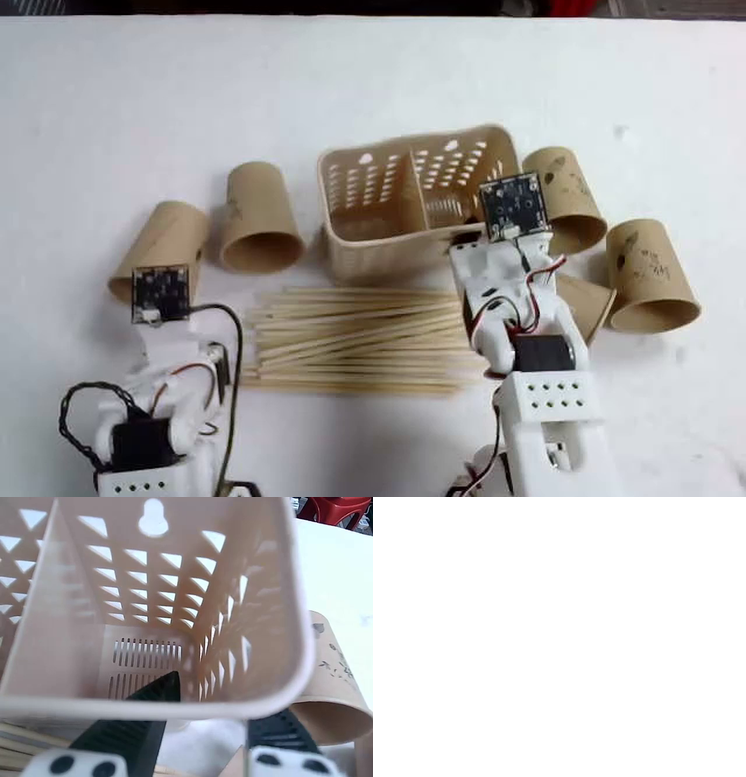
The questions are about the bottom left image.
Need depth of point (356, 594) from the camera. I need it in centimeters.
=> approx. 29.7 centimeters
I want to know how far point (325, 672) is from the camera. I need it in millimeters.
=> approx. 163 millimeters
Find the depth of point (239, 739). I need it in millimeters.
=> approx. 205 millimeters
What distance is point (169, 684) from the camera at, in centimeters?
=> approx. 12.1 centimeters
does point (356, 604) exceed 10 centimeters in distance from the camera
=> yes
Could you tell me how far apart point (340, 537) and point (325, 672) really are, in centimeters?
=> approx. 25.8 centimeters
